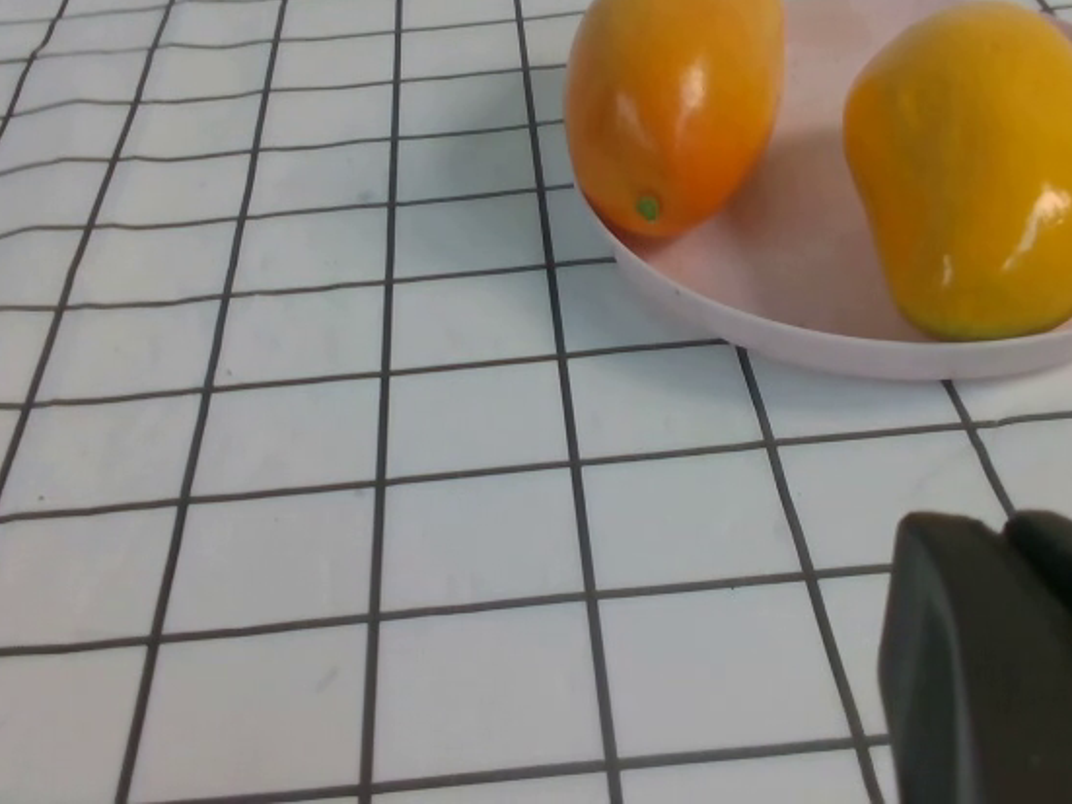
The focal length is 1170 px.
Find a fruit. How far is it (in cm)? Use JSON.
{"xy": [679, 43], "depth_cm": 30.9}
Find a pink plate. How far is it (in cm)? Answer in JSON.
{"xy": [779, 273], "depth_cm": 33.4}
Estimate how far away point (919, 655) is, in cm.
10.5
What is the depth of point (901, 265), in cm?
29.1
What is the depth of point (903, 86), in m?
0.301
